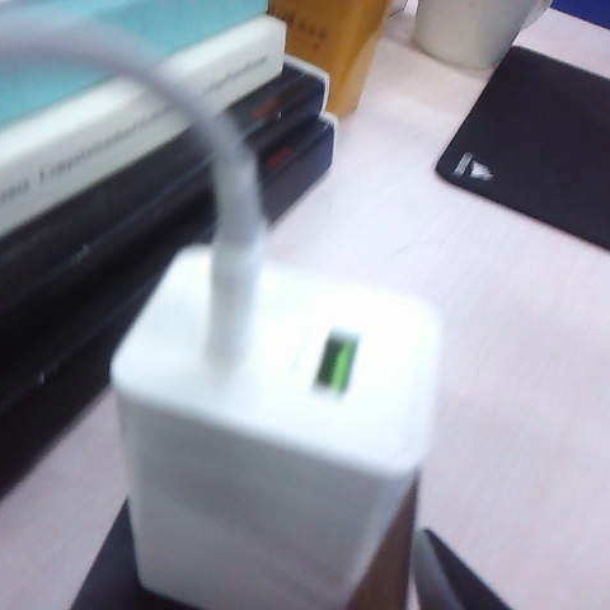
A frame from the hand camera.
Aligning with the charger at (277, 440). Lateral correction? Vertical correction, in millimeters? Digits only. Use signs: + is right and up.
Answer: (+13, +29)
